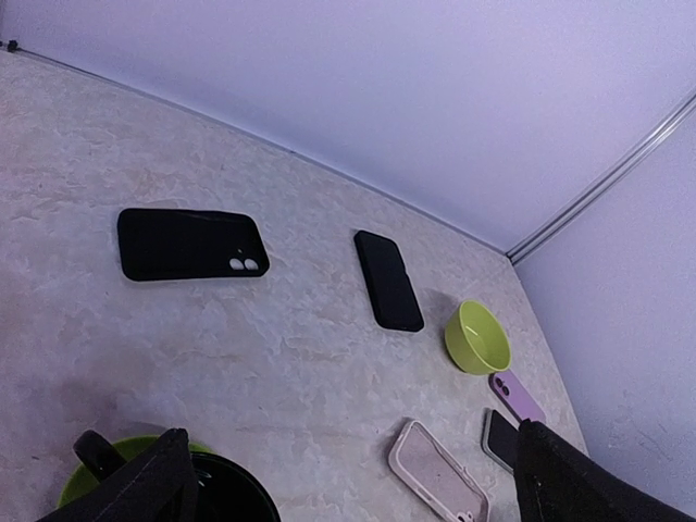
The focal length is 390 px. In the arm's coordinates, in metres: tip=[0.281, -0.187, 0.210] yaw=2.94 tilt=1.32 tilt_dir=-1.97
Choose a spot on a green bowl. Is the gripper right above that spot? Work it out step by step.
Green bowl: at (81, 483)
Spot straight below the gripper: (177, 507)
Offset right in the picture ≈ -0.068 m
Offset up in the picture ≈ -0.006 m (as if seen from straight overhead; perspective puts the point's pixel above the landing spot)
Picture right, in the arm's axes = (cos(yaw), sin(yaw)) = (cos(2.94), sin(2.94)) = (-0.980, 0.200)
Picture up, in the arm's axes = (-sin(yaw), cos(yaw)) = (-0.200, -0.980)
Move = offset right * picture right + offset up * picture up = -0.068 * (-0.980, 0.200) + (-0.006) * (-0.200, -0.980) = (0.068, -0.008) m
Target = tip + move = (0.281, -0.187) + (0.068, -0.008) = (0.349, -0.195) m
Distance to move = sqrt(0.068^2 + (-0.008)^2) = 0.068 m
Lined up (within 0.02 m)? 0.068 >= 0.02, so no
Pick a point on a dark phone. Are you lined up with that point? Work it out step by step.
Dark phone: at (395, 305)
Spot straight below the gripper: (177, 507)
Offset right in the picture ≈ 0.210 m
Offset up in the picture ≈ 0.274 m
Picture right, in the arm's axes = (cos(yaw), sin(yaw)) = (cos(2.94), sin(2.94)) = (-0.980, 0.200)
Picture up, in the arm's axes = (-sin(yaw), cos(yaw)) = (-0.200, -0.980)
Move = offset right * picture right + offset up * picture up = 0.210 * (-0.980, 0.200) + 0.274 * (-0.200, -0.980) = (-0.261, -0.227) m
Target = tip + move = (0.281, -0.187) + (-0.261, -0.227) = (0.020, -0.414) m
Distance to move = sqrt((-0.261)^2 + (-0.227)^2) = 0.346 m
Lined up (within 0.02 m)? 0.346 >= 0.02, so no
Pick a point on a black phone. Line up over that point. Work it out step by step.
Black phone: at (498, 443)
Spot straight below the gripper: (177, 507)
Offset right in the picture ≈ 0.382 m
Offset up in the picture ≈ 0.114 m
Picture right, in the arm's axes = (cos(yaw), sin(yaw)) = (cos(2.94), sin(2.94)) = (-0.980, 0.200)
Picture up, in the arm's axes = (-sin(yaw), cos(yaw)) = (-0.200, -0.980)
Move = offset right * picture right + offset up * picture up = 0.382 * (-0.980, 0.200) + 0.114 * (-0.200, -0.980) = (-0.397, -0.035) m
Target = tip + move = (0.281, -0.187) + (-0.397, -0.035) = (-0.116, -0.222) m
Distance to move = sqrt((-0.397)^2 + (-0.035)^2) = 0.399 m
Already lined up (within 0.02 m)? 0.399 >= 0.02, so no
